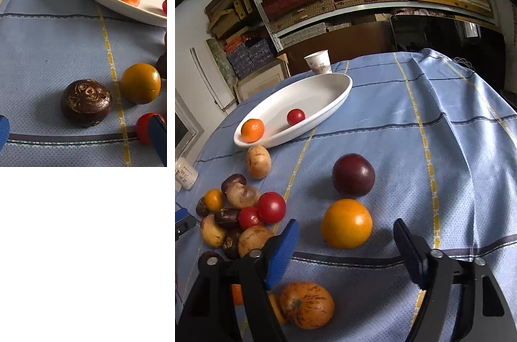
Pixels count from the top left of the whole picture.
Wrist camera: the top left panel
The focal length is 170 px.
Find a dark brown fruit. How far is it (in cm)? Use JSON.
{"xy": [86, 102], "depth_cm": 13.0}
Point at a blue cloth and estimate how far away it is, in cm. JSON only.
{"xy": [25, 43], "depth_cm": 18.9}
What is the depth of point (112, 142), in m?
0.131
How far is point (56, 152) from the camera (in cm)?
12.1
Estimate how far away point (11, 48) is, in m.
0.182
